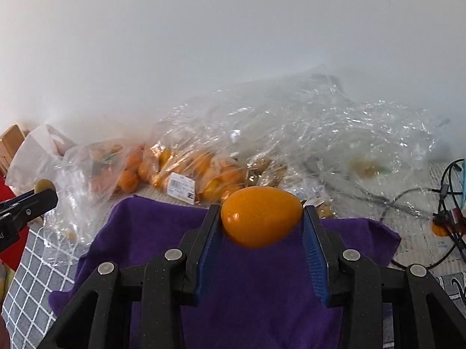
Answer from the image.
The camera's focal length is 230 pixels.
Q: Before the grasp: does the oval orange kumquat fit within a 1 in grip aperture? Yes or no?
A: No
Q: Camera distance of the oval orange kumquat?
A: 4.0 in
